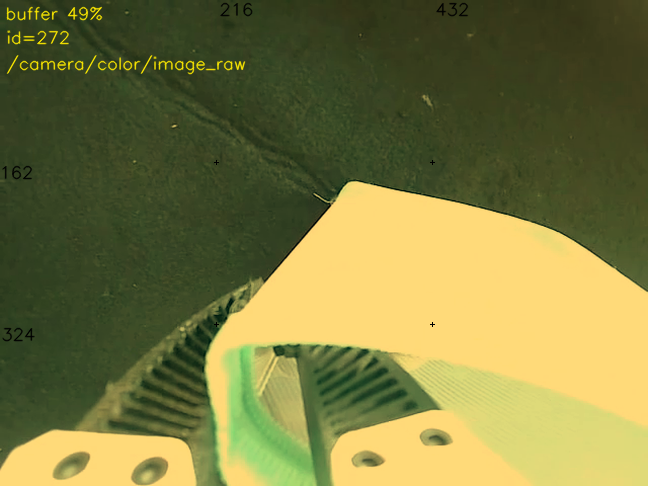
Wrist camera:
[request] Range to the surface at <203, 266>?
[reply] 25.1 cm
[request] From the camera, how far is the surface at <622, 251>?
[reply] 24.5 cm
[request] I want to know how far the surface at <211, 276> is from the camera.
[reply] 25.0 cm
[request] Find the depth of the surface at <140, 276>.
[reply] 24.9 cm
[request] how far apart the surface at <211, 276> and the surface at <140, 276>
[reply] 3.8 cm
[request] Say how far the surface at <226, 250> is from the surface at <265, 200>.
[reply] 3.5 cm
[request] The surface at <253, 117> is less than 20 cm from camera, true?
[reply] No
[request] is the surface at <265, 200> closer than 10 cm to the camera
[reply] No
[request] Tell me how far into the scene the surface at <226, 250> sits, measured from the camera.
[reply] 25.1 cm
